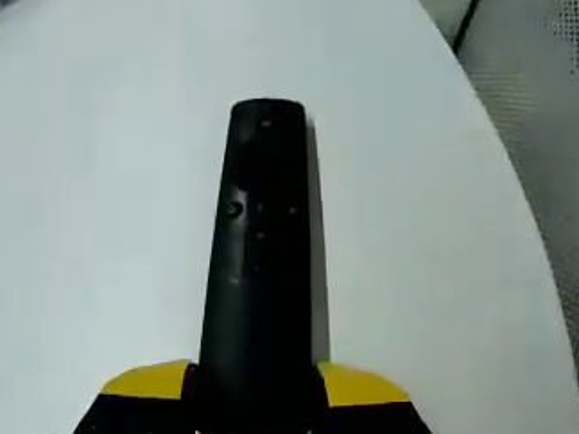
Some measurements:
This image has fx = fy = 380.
Q1. Which is the far one, the point at (15,151) or the black remote control at (262,251)?
A1. The point at (15,151) lies farther out.

Q2. Depth of the white table at (24,180) from the viewer?
A2. Somewhere near 178 mm.

Q3. If you measured from the camera, would the point at (47,61) or the point at (402,216) be closer?
A3. Going with the point at (402,216).

Q4. depth from camera for the point at (120,38)
A4. The depth is 241 mm.

Q5. how far the white table at (24,180) from the black remote control at (262,251)
A5. It comes to 153 mm.

